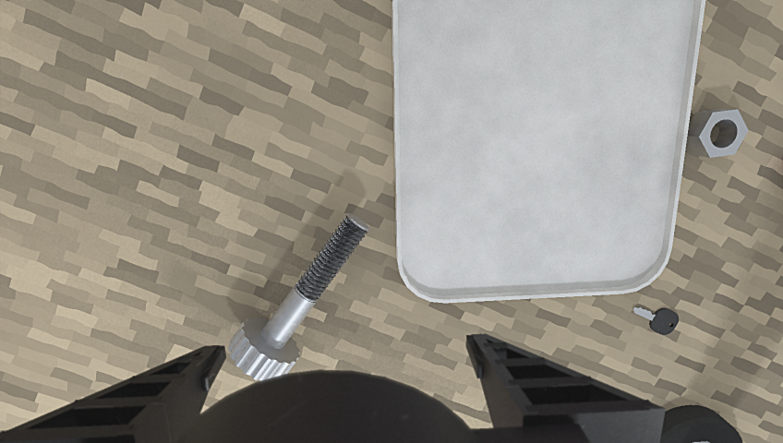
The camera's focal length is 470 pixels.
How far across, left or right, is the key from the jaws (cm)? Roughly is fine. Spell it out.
right: twenty-four centimetres
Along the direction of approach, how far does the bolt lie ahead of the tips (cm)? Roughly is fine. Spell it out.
seventeen centimetres
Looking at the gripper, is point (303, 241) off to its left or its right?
left
